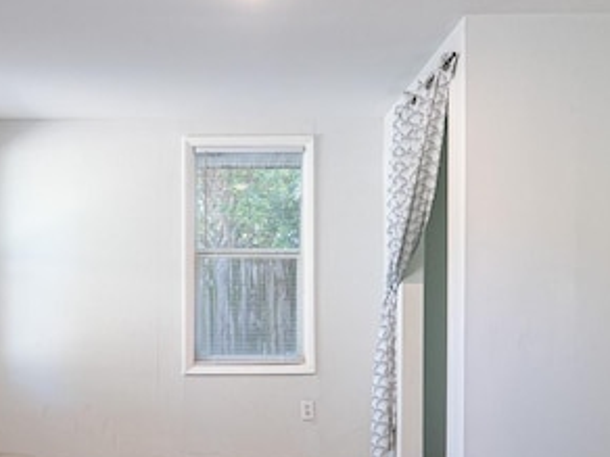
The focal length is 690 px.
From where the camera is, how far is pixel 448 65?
3.26m

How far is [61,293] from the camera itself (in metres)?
4.41

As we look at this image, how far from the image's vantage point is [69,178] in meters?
4.49

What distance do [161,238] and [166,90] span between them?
1.02 meters

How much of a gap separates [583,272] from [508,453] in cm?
84

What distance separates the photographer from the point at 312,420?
4.46 meters

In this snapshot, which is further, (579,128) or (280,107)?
(280,107)

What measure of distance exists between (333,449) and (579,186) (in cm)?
237

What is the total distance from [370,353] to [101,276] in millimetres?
1847

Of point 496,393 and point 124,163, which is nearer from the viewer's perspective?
point 496,393

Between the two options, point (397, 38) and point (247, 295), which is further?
point (247, 295)

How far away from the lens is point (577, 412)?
2.98m

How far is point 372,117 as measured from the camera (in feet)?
15.3

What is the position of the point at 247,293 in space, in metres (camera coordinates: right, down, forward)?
(-0.40, 0.44, 4.61)

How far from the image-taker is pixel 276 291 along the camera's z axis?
463cm

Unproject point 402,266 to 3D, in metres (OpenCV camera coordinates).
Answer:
(0.54, 0.23, 4.00)

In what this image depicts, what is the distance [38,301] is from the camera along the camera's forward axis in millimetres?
4398

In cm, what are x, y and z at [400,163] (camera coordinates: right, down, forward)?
(51, -35, 392)

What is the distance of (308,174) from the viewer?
4625mm

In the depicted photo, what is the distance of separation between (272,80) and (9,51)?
4.44 feet

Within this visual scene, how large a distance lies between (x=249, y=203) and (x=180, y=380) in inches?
49.9
